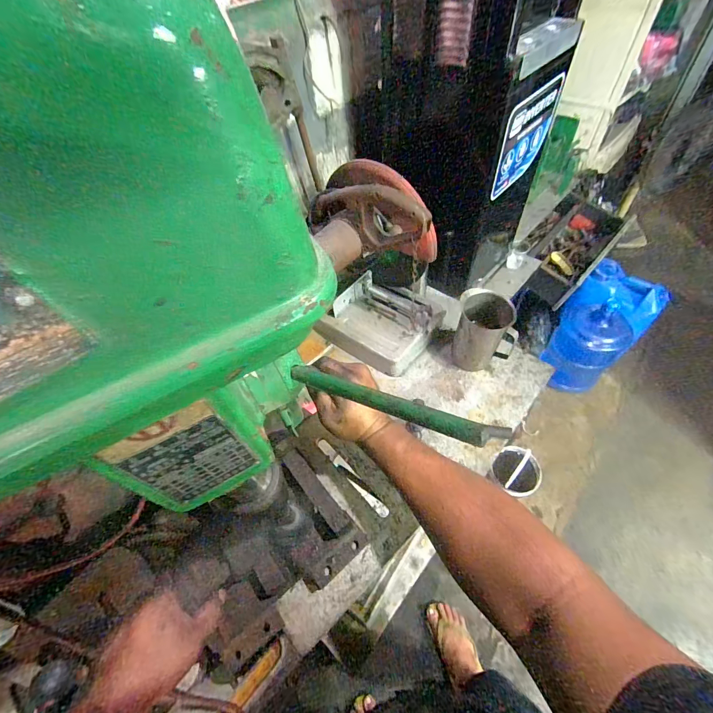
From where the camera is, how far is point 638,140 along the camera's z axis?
6.650ft

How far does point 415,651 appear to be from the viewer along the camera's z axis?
1187 mm

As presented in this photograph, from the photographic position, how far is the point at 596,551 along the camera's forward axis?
1348 millimetres

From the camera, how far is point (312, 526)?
48.2 centimetres

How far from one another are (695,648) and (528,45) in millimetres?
1811

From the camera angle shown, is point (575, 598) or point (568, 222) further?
point (568, 222)

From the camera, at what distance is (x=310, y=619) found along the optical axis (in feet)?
1.460

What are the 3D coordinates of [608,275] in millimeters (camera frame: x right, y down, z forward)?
(1131, -364, 1592)

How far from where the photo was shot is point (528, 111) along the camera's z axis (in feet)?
2.586

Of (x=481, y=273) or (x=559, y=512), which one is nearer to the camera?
(x=481, y=273)

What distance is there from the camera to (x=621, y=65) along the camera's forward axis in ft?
4.702

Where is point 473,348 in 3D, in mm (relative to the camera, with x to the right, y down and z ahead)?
(306, -22, 926)

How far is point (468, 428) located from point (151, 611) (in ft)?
1.395

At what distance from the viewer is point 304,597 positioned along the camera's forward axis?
45.5cm

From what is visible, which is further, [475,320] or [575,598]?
[475,320]

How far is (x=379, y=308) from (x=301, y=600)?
79.1cm

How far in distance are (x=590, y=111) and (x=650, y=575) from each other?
1.940 metres

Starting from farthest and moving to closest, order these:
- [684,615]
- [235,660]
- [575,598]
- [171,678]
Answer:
[684,615]
[235,660]
[171,678]
[575,598]

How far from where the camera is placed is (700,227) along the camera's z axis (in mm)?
2053

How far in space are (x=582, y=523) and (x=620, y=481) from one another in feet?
0.987

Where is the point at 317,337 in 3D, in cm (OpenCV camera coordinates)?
(-12.2, -5.9, 109.7)

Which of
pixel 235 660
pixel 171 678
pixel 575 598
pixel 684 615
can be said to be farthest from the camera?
pixel 684 615
